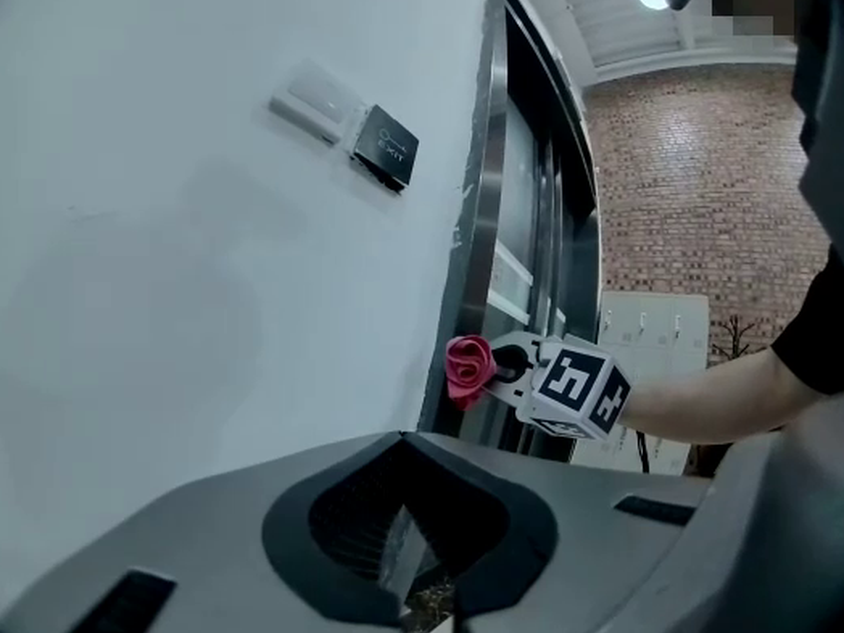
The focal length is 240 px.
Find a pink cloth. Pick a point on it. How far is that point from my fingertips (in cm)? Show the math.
Where the fingertips would meet: at (420, 412), depth ≈ 11.0 cm
Pink cloth: at (469, 358), depth ≈ 30.5 cm
Ahead = object depth − fingertip depth = 30.5 − 11.0 = 19.5 cm
Right of the fingertips ≈ 7.6 cm
Down from the fingertips ≈ 2.1 cm
Straight-line distance = √(ahead² + right² + down²) = √(19.5² + 7.6² + 2.1²) = 21.0 cm
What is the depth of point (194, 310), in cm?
16.3
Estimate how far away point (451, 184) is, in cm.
39.0
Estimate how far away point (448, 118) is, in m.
0.382
